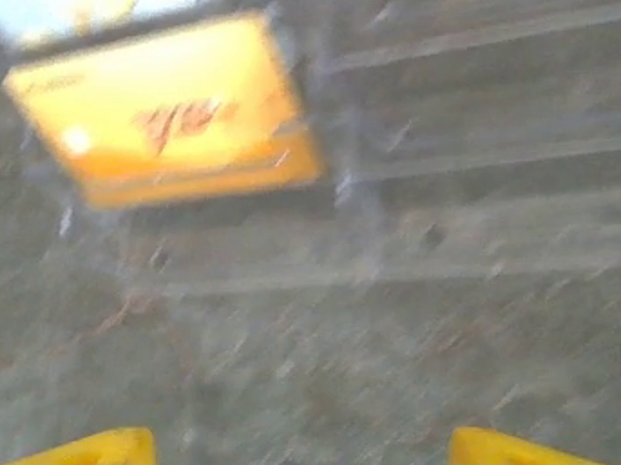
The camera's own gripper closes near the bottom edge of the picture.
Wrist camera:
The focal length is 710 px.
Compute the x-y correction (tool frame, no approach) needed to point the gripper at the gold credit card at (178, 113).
Shift 0.04 meters to the left and 0.00 meters up.
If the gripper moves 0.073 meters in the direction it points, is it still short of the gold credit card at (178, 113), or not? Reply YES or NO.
YES
